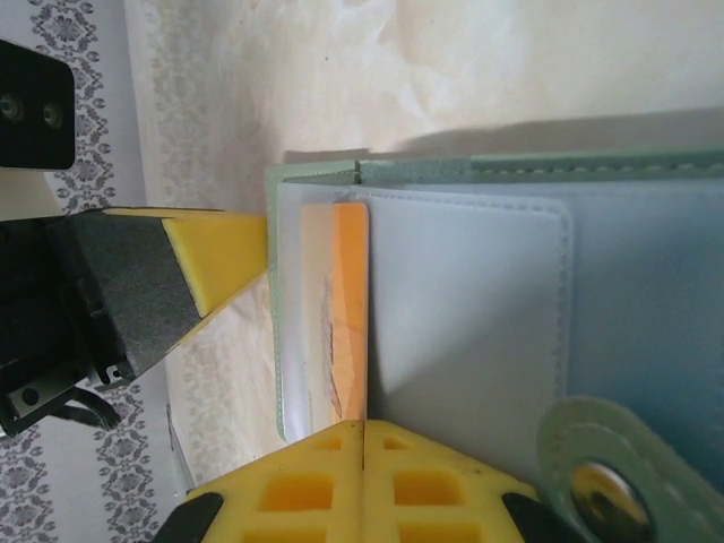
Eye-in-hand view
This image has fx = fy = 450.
What distance separates the card holder at pixel (x=475, y=283) from the camera in centimetres?
=> 7.3 cm.
What is the distance between the camera and the point at (x=227, y=482) in centimetres?
=> 6.7 cm.
Distance from camera: which is greater, the point at (x=243, y=120) or the point at (x=429, y=22)?
=> The point at (x=243, y=120).
Of the two, the point at (x=48, y=421) and the point at (x=197, y=496), which one is farther back?
=> The point at (x=48, y=421).
Measure the card holder at pixel (x=475, y=283) to the point at (x=519, y=82), straight line. Use centimetres.
=> 3.3 cm.
Has the point at (x=459, y=491) got more than 9 cm of space between it and the camera? Answer yes or no.
=> No.
Depth estimate for the point at (x=519, y=82), please. Use centimetres.
=> 7.1 cm.
Please give distance of the point at (x=429, y=22) from the point at (x=227, y=482). Use centimetres.
=> 9.0 cm.
